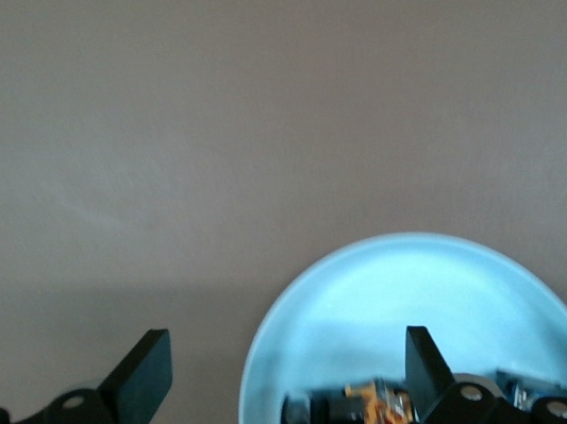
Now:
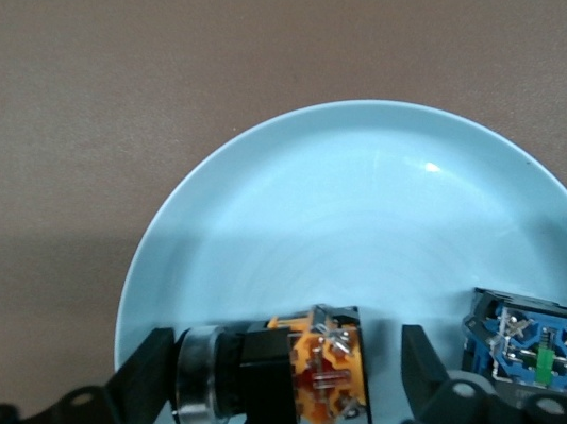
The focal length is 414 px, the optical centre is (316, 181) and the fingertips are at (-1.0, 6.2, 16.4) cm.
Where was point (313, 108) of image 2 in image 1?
[379, 239]
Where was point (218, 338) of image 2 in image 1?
[311, 403]
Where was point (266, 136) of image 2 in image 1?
[345, 256]
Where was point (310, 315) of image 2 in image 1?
[373, 386]
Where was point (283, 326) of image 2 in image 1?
[356, 395]
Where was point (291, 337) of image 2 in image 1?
[362, 403]
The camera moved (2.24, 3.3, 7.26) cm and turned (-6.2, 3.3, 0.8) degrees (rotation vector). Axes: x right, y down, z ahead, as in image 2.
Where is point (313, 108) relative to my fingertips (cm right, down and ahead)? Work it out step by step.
Same point in image 1: (379, 239)
Lens distortion: small
Corrected for the turn = (379, 239) rotated by (6.2, -3.3, -0.8) degrees = (355, 193)
Shift in y = 193 - 108 = 85 px
Pixels from centre = 193 - 181 = 12 px
Depth = (focal length * move down - pixels from centre * move ahead) / shift = (414 * 3.3 - 12 * 7.26) / 85 = (1366.2 - 87.12) / 85 = 1279.08 / 85 = 15.0 cm
Right of the camera = (x - centre x) * depth / focal length = (313 - 316) * 15.0 / 414 = -0.1 cm
Down from the camera = (y - centre y) * depth / focal length = (108 - 181) * 15.0 / 414 = -2.6 cm
From the fingertips = (right, down, depth) - fingertips = (-0.1, -2.6, 15.0) - (-1.0, 6.2, 16.4) = (0.9, -8.8, -1.4) cm
Between the fingers? no
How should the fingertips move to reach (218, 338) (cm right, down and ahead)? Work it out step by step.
Same point in image 1: (311, 403)
Lens distortion: small
Corrected for the turn = (311, 403) rotated by (6.2, -3.3, -0.8) degrees = (291, 349)
Shift in x = 291 - 218 = 73 px
Pixels from centre = 291 - 316 = -25 px
Depth = (focal length * move right - pixels from centre * move ahead) / shift = (414 * 2.24 - (-25) * 7.26) / 73 = (927.36 - (-181.5)) / 73 = 1108.86 / 73 = 15.2 cm
Right of the camera = (x - centre x) * depth / focal length = (218 - 316) * 15.2 / 414 = -3.6 cm
Down from the camera = (y - centre y) * depth / focal length = (338 - 181) * 15.2 / 414 = 5.8 cm
From the fingertips = (right, down, depth) - fingertips = (-3.6, 5.8, 15.2) - (-1.0, 6.2, 16.4) = (-2.6, -0.4, -1.2) cm
Between the fingers? maybe
